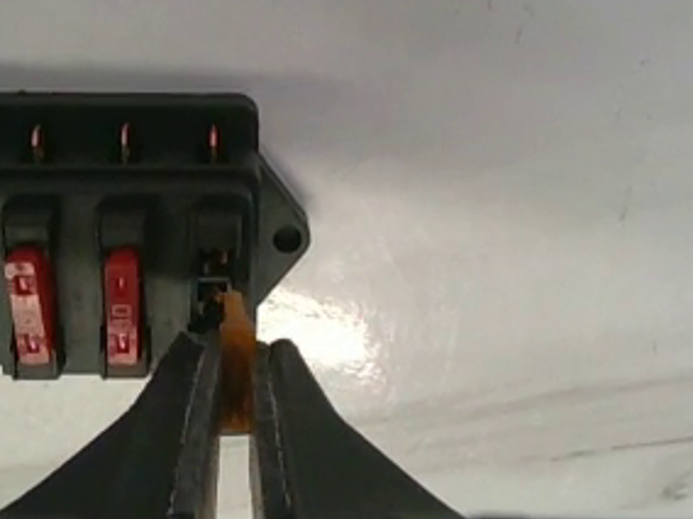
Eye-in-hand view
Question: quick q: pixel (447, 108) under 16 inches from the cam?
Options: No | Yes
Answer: Yes

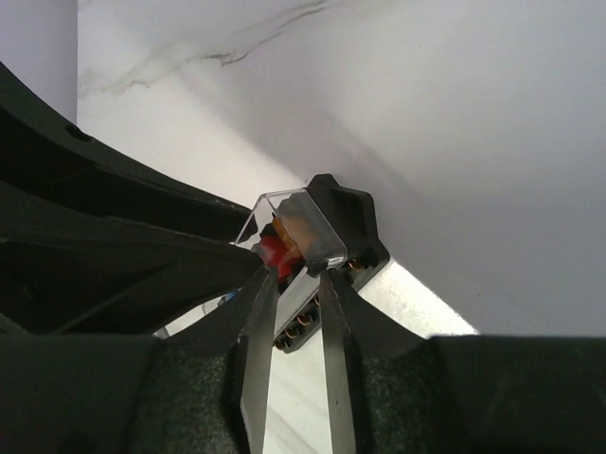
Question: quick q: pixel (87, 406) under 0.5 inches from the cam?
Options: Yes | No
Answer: No

